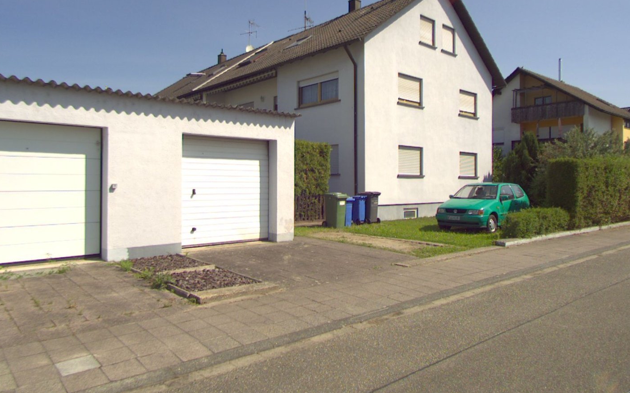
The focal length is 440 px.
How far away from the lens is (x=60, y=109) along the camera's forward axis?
273 inches

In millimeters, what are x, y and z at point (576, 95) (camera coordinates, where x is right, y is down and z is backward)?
(21151, -7929, -37427)

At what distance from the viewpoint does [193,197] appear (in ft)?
29.5

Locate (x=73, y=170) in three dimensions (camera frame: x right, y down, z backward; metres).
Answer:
(-4.18, -0.42, -7.41)

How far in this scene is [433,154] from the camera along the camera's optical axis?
64.0 feet

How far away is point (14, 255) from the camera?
6.84 m

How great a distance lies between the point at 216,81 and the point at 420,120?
10961 mm

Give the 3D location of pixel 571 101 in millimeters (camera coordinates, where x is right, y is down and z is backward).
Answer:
(20003, -7249, -36077)

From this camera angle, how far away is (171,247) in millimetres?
8352

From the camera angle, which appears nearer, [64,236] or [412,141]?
[64,236]

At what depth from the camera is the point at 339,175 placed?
1740 cm

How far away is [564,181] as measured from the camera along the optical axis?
522 inches

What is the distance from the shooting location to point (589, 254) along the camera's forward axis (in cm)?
969

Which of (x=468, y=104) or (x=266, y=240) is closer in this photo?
(x=266, y=240)

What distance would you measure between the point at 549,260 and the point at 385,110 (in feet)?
31.3

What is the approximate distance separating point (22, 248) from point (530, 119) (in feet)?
134

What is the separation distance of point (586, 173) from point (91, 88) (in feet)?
42.3

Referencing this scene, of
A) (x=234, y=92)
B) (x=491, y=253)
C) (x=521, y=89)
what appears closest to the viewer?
(x=491, y=253)

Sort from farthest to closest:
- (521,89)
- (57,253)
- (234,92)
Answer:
(521,89) > (234,92) > (57,253)

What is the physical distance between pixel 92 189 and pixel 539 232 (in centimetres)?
1051

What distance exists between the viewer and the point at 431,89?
19.3 metres

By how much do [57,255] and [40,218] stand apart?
2.18 ft

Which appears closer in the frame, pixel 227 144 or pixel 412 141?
pixel 227 144
